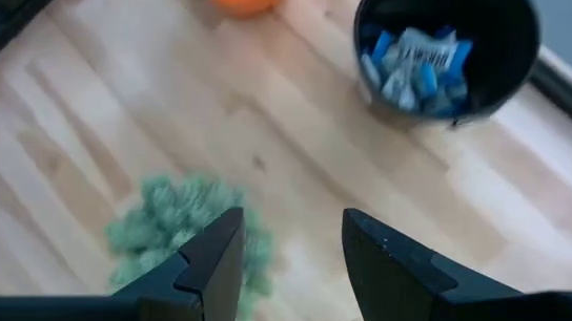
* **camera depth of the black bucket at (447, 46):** 13.4in
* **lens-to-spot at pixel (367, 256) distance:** 3.5in
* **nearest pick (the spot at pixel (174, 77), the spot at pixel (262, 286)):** the spot at pixel (262, 286)
